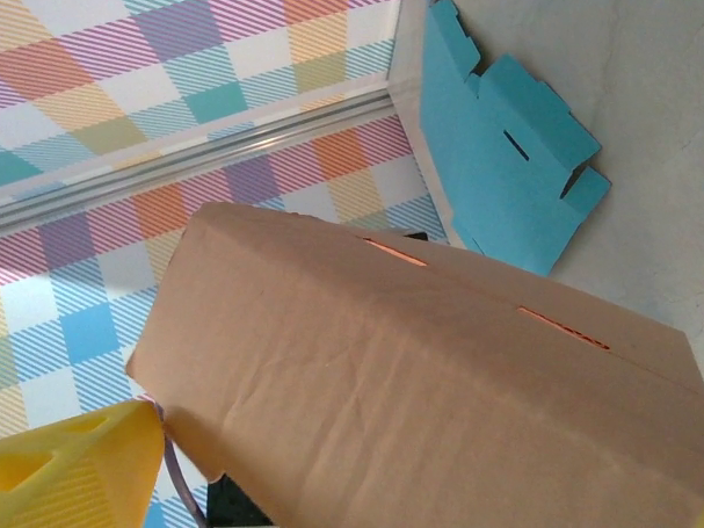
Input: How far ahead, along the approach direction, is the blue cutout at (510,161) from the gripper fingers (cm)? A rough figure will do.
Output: 36 cm.
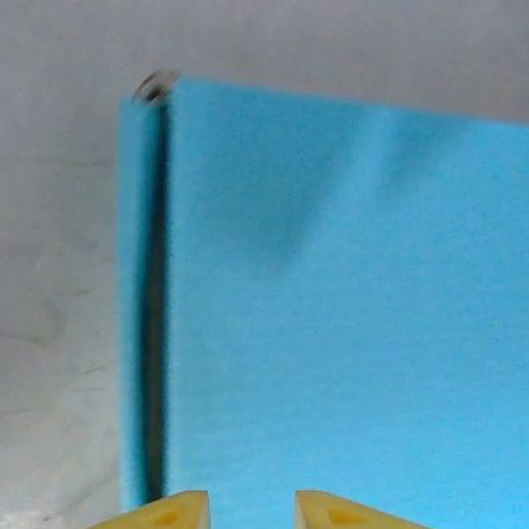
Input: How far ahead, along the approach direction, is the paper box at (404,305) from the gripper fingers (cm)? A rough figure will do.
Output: 4 cm.
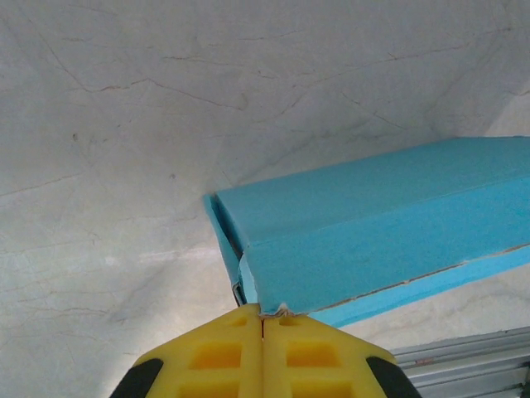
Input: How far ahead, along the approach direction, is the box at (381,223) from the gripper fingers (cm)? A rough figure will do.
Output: 4 cm.
